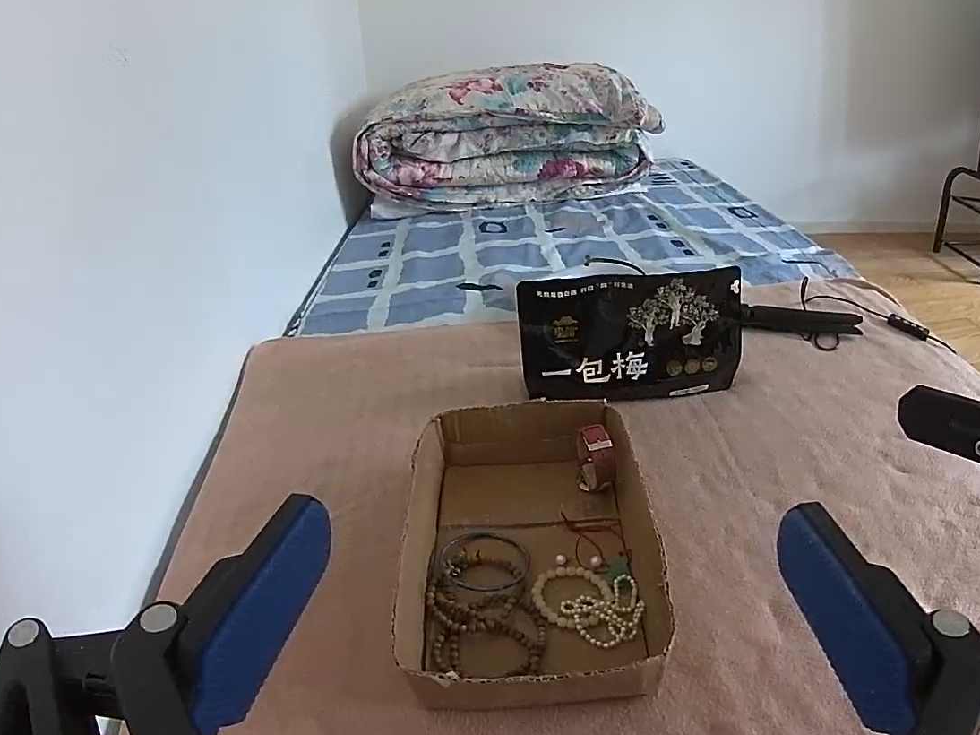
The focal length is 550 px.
Q: In this photo, would you say the green charm is down or up from the black snack bag located at (631, 347)?
A: Down.
Q: So in this shot, is the open cardboard box located at (412, 535) right or left of the green charm?
A: Left.
Q: Which way along the image's horizontal axis does the red-strap watch need to go to meet the open cardboard box located at (412, 535)? Reply with left or right.
A: Left.
Q: Quick one: in the image, is the open cardboard box located at (412, 535) right of the black snack bag located at (631, 347) or left of it?
A: Left.
Q: If the black snack bag located at (631, 347) stays put, does the open cardboard box located at (412, 535) need a nudge closer to the camera or farther from the camera to meet it?
A: Farther.
Q: Image-space vertical direction needed to move the black snack bag located at (631, 347) onto the open cardboard box located at (412, 535): up or down?
A: Down.
